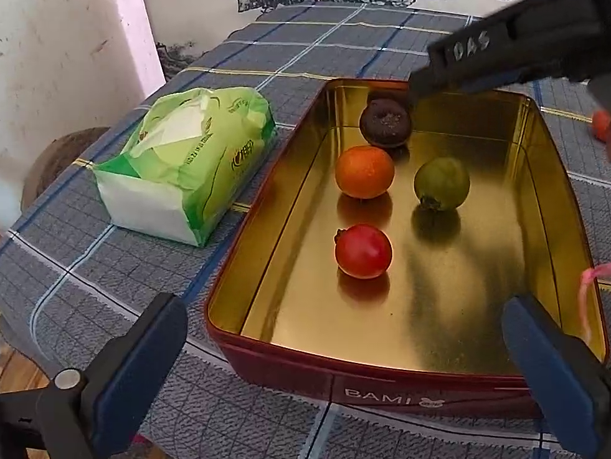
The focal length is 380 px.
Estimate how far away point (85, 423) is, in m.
0.051
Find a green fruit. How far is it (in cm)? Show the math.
Location: (441, 183)
Edge pixels: (413, 184), (469, 184)
Size in the image = 469 - 413 = 56 px
True size ~ 3.6 cm
Distance = focal length * true size / size in the image = 380 * 3.6 / 56 = 24.4 cm
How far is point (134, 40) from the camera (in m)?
0.928
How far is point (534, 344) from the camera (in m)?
0.082
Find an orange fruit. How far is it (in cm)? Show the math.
Location: (364, 171)
Edge pixels: (334, 173), (395, 173)
Size in the image = 395 - 334 = 61 px
True size ~ 4.0 cm
Distance = focal length * true size / size in the image = 380 * 4.0 / 61 = 24.9 cm
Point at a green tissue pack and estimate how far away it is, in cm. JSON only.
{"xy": [185, 166], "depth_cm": 22.3}
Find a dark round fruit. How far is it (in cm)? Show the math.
Location: (387, 121)
Edge pixels: (361, 115), (411, 131)
Size in the image = sqrt((411 - 361)**2 + (131 - 115)**2) = 52 px
True size ~ 4.2 cm
Distance = focal length * true size / size in the image = 380 * 4.2 / 52 = 30.7 cm
